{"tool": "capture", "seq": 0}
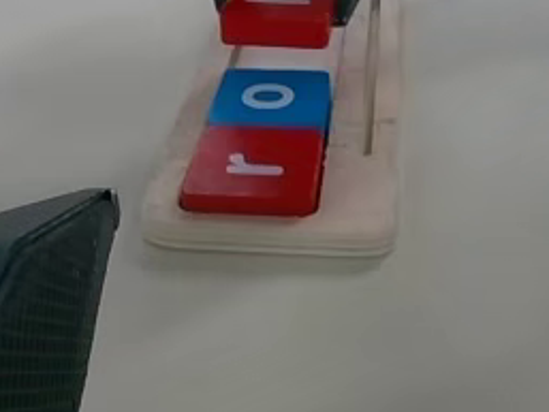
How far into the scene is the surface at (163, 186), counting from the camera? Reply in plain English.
199 millimetres.

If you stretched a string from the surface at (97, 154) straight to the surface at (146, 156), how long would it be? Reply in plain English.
Around 13 millimetres.

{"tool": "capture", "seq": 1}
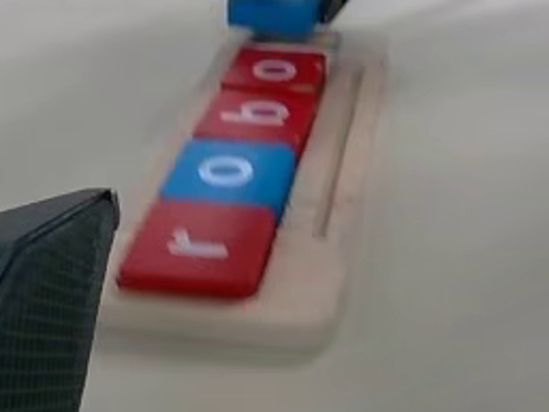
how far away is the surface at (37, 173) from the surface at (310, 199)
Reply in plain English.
About 86 millimetres, straight-line.

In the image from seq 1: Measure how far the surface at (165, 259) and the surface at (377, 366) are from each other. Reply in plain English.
approx 50 millimetres

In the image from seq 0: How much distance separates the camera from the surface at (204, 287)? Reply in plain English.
Looks like 187 millimetres.

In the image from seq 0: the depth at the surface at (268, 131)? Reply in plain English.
Estimated at 204 millimetres.

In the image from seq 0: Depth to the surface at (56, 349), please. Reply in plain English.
Depth: 83 millimetres.

